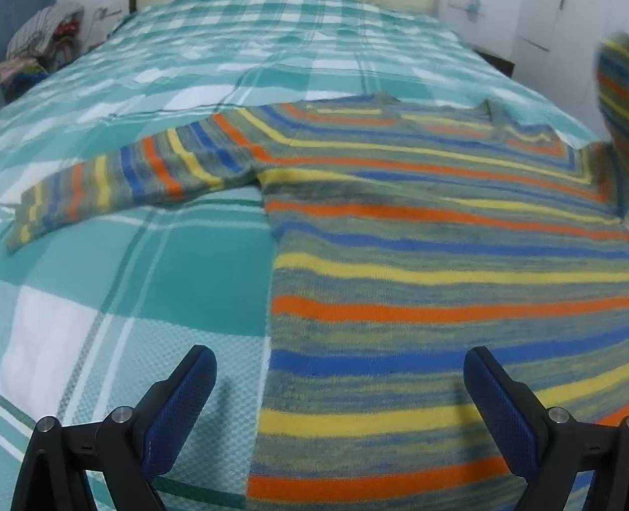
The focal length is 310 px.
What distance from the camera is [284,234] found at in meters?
0.167

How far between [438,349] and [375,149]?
0.585ft

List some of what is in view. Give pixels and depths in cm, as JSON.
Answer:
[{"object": "striped sweater", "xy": [443, 289], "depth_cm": 15.1}, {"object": "checked bed", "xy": [91, 281], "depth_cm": 14.7}]

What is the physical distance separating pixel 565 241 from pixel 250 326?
23.2 cm

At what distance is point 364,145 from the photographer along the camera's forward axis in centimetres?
25.0

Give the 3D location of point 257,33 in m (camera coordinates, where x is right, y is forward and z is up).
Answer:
(-0.197, 0.797, 0.709)

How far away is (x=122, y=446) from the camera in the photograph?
0.053 metres

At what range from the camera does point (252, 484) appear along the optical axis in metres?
0.089

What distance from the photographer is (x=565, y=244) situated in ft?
0.588

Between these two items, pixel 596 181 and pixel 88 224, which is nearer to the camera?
pixel 88 224

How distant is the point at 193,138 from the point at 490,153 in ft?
0.935

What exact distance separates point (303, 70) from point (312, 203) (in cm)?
32.1

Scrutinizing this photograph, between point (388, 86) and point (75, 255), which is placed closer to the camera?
point (75, 255)

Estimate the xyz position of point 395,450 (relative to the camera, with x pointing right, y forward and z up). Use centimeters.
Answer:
(2.9, 9.8, -7.4)

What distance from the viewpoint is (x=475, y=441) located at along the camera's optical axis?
0.321ft

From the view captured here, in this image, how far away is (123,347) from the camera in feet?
0.407

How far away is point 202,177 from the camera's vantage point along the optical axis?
0.211 meters

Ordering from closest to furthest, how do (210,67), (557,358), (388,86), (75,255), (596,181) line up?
(557,358)
(75,255)
(596,181)
(388,86)
(210,67)
